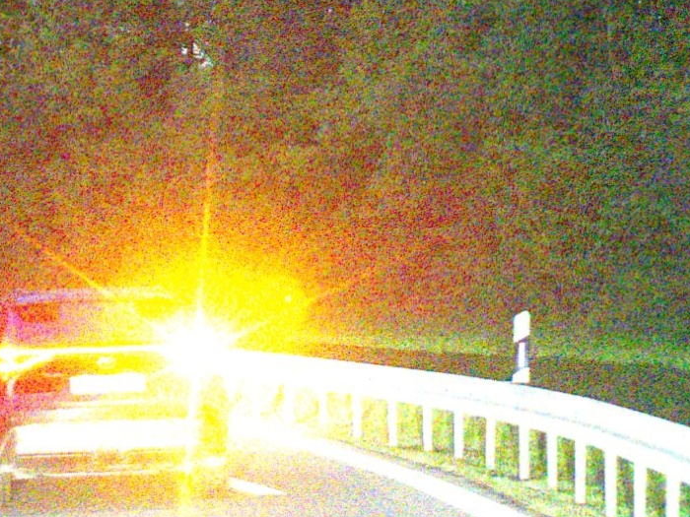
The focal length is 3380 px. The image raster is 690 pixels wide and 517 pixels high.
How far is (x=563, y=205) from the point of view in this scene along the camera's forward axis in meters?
38.7

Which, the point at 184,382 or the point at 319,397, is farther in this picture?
the point at 319,397

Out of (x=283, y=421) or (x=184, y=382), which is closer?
(x=184, y=382)

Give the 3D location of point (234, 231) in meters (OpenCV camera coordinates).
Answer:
(-1.61, -0.39, 49.37)

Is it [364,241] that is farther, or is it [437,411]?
[364,241]

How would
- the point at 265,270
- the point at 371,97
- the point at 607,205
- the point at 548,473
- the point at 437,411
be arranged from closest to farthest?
the point at 548,473 < the point at 437,411 < the point at 607,205 < the point at 371,97 < the point at 265,270

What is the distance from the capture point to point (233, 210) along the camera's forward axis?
49700 millimetres

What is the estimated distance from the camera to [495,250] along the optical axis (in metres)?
41.1

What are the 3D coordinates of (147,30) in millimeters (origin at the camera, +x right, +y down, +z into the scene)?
(-3155, -3631, 54050)

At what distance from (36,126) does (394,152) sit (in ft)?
39.4

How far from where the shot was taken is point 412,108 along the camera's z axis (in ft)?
128

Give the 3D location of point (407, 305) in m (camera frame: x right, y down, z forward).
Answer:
(0.82, 0.61, 44.02)

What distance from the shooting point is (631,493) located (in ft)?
80.4

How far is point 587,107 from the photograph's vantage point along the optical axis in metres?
38.2

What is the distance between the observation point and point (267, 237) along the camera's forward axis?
49.4 metres

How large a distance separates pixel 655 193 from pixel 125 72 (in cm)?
1887

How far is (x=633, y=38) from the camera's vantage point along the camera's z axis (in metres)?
35.3

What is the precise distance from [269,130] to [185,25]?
6.79m

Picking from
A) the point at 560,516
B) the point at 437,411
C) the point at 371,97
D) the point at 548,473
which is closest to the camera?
the point at 560,516

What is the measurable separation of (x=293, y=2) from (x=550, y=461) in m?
21.5

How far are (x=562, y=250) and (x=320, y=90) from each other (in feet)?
26.9

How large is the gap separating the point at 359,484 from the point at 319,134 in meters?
20.8

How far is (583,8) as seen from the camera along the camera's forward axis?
38409 mm
